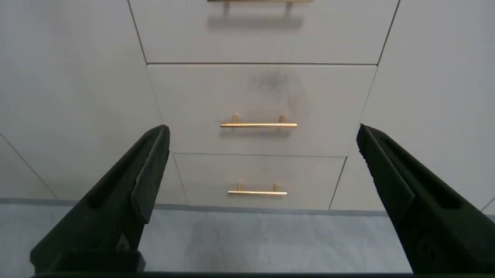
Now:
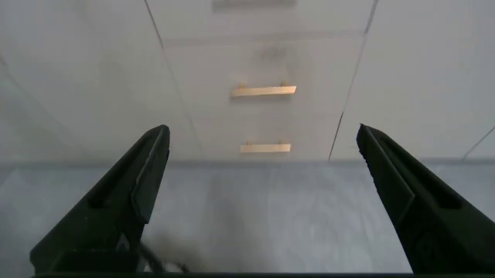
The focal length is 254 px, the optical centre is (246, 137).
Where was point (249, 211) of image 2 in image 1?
[235, 268]
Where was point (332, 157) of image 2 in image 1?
[333, 208]
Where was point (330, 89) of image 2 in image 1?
[334, 129]
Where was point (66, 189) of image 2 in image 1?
[18, 231]
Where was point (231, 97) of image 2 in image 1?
[223, 132]
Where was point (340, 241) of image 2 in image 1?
out of view
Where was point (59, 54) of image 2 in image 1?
[29, 70]
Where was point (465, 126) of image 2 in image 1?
[480, 178]
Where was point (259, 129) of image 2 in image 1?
[252, 170]
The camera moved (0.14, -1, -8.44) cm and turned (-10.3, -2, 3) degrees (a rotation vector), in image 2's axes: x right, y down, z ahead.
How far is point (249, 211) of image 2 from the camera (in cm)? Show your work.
Match in image 1: (235, 268)
Lens distortion: small
With the camera's turn undone = (235, 268) rotated by (10.3, 2, -3) degrees = (250, 215)
Shift in y = 215 - 211 = 4 px, too small to triangulate
Depth by eye ~ 80.3 cm
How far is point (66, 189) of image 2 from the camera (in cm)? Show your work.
Match in image 1: (18, 231)
Lens distortion: small
With the camera's turn undone = (18, 231) rotated by (10.3, 2, -3) degrees = (48, 190)
Shift in x = 48 - 66 = -18 px
Pixels from centre = 48 - 246 = -198 px
Depth = (focal length * move right - pixels from centre * move ahead) / shift = (254 * 0.14 - (-198) * (-8.44)) / (-18) = (35.56 - 1671.12) / (-18) = -1635.56 / (-18) = 90.9 cm
